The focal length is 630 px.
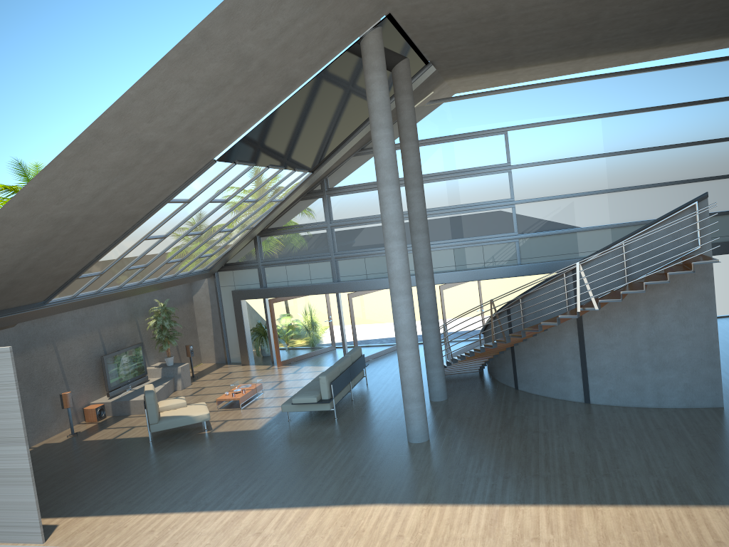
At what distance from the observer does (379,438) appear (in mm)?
11223

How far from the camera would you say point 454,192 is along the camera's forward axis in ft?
53.9

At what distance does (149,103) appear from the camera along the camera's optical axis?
8.09 meters

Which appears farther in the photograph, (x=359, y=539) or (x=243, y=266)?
(x=243, y=266)

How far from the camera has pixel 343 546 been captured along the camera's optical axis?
761cm

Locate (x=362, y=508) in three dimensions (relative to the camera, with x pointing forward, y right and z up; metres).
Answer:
(8.57, -0.02, -3.18)

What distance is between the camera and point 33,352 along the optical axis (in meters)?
13.6

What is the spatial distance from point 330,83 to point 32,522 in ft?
27.1

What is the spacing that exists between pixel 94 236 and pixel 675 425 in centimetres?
1023

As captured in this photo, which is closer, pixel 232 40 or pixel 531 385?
pixel 232 40

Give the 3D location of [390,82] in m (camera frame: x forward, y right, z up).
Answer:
(13.20, 0.54, 4.00)

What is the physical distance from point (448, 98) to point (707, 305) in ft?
27.2

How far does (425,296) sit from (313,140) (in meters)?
4.14

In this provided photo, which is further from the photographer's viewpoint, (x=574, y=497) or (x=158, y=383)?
(x=158, y=383)

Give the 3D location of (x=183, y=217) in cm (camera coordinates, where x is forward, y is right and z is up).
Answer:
(1290, -370, 114)

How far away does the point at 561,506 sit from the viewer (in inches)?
313

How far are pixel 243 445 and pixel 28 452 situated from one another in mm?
3986

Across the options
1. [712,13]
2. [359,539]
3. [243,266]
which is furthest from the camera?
[243,266]

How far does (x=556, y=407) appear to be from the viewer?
38.5 ft

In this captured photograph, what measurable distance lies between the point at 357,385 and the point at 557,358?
4976mm

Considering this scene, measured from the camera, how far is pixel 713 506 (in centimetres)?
750

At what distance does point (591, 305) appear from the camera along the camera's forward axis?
34.1ft

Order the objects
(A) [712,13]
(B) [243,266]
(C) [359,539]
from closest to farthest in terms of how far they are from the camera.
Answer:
(C) [359,539] < (A) [712,13] < (B) [243,266]
